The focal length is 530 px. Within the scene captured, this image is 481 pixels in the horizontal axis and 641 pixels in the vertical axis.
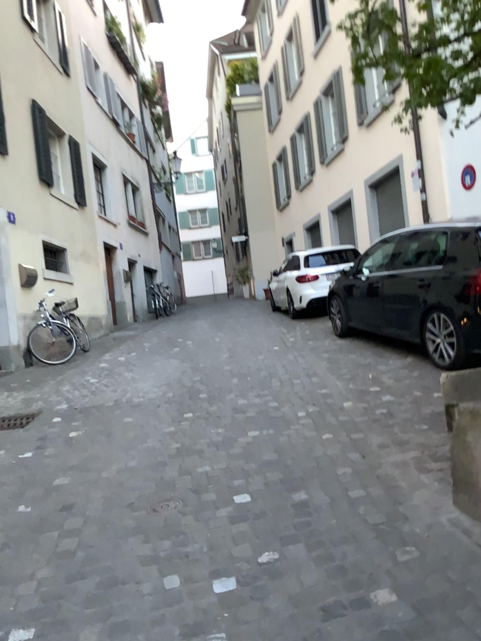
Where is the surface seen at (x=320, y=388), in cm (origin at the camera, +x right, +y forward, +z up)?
(70, 456, -64)

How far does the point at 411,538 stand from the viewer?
7.12 feet

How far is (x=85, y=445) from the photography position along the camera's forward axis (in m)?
3.81

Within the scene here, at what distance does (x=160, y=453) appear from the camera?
3.51 m

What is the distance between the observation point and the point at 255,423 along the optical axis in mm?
3893

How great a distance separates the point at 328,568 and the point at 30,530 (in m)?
1.52

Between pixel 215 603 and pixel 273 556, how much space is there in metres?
0.33

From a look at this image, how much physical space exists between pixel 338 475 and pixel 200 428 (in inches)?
54.2

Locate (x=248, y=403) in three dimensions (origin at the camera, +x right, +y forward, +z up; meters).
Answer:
(0.07, 4.43, -0.75)

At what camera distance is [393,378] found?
4492mm

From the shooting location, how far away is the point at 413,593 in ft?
6.09

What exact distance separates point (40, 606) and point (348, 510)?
1349mm

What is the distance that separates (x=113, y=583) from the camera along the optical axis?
7.05 ft

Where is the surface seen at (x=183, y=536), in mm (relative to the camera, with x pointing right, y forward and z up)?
(-258, 2424, -1014)

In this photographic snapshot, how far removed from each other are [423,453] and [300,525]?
3.15 ft

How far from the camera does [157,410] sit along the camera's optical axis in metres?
4.52

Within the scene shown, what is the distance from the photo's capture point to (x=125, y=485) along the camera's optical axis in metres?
3.06
